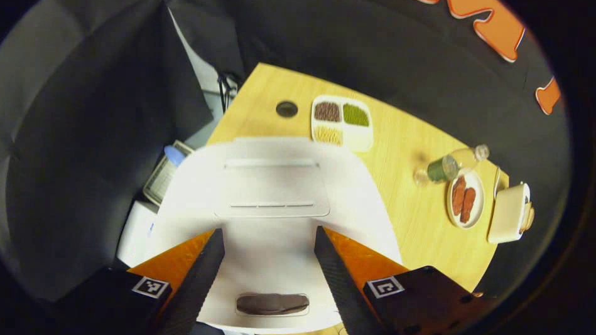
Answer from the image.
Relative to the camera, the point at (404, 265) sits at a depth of 404mm.
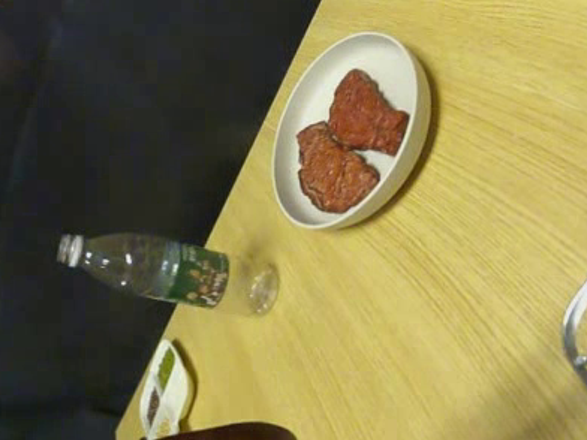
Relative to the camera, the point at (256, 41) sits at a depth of 608mm.
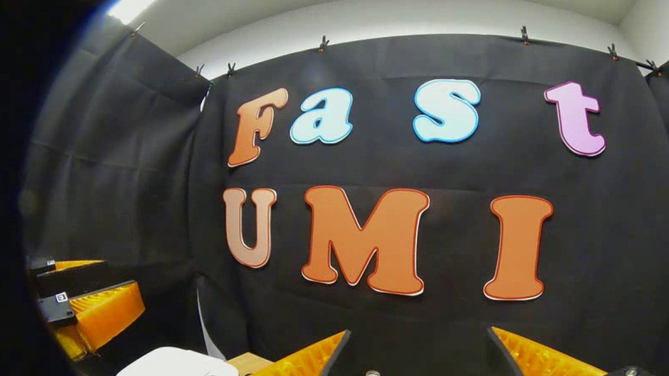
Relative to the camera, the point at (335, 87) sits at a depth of 848mm.
